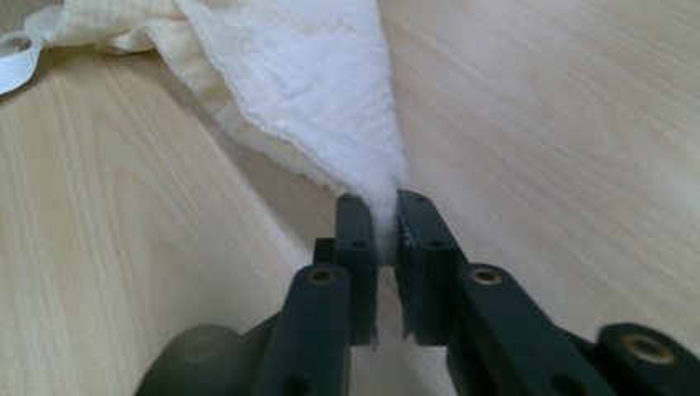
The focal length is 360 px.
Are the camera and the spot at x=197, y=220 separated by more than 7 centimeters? Yes.
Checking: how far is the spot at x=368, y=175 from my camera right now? Roughly 10.4 centimeters.
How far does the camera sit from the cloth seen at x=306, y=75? Roughly 14.7 centimeters.
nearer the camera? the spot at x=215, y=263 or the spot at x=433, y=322 The spot at x=433, y=322.
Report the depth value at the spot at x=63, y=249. Roughly 13.4 centimeters.
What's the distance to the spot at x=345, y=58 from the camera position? Roughly 15.5 centimeters.
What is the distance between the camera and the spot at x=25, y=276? Roughly 13.0 centimeters.
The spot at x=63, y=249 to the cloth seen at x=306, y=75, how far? Roughly 11.5 centimeters.
